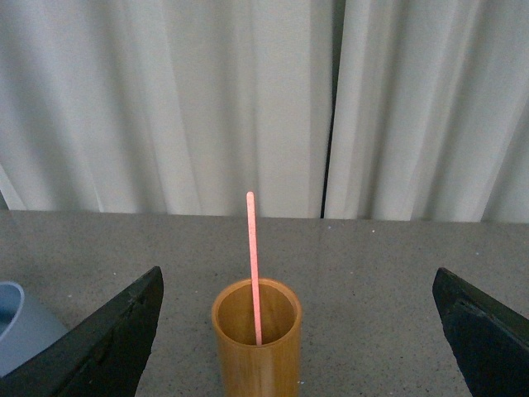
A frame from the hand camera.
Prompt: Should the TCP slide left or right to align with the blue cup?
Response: Left.

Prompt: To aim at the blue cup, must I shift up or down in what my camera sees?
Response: Go down to aim at the blue cup.

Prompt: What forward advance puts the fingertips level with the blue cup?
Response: Approx. 4.3 in.

